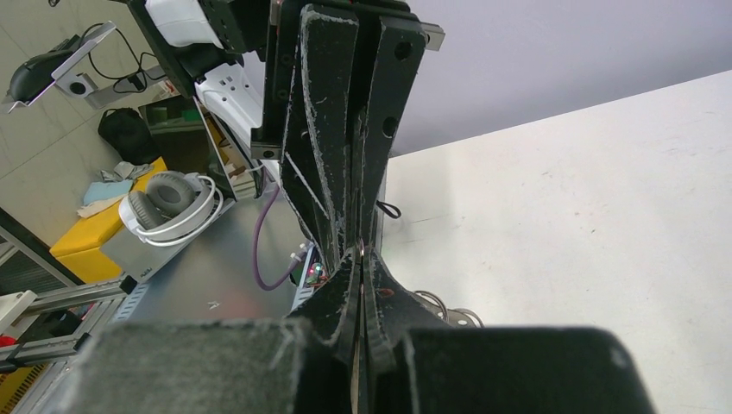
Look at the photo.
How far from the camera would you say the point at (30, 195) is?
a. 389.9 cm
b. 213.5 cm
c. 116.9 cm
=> b
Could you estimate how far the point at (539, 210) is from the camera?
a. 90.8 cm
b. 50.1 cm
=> b
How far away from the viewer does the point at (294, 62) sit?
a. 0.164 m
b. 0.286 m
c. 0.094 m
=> a
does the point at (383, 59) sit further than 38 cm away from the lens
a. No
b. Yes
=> a
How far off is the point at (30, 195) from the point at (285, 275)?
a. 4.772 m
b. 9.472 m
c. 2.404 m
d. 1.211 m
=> c
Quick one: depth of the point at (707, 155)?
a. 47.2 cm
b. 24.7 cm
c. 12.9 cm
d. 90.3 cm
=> a
